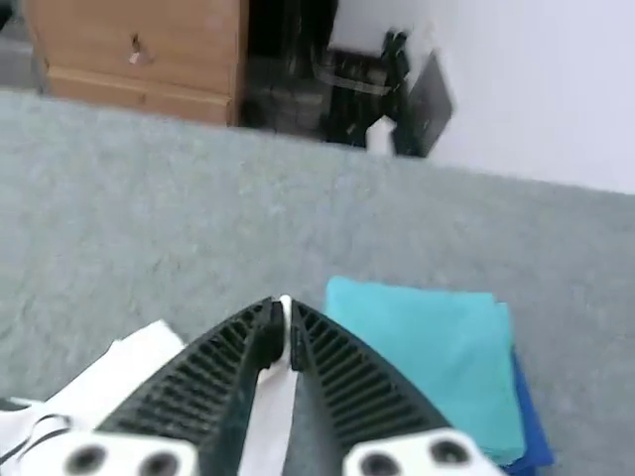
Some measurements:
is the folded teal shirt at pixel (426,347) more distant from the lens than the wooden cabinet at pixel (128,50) no
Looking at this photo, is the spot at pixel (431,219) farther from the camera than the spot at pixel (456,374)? yes
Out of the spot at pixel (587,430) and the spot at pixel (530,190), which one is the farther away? the spot at pixel (530,190)
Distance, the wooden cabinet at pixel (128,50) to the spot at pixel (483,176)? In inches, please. 35.9 inches
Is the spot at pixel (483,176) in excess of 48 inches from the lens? no
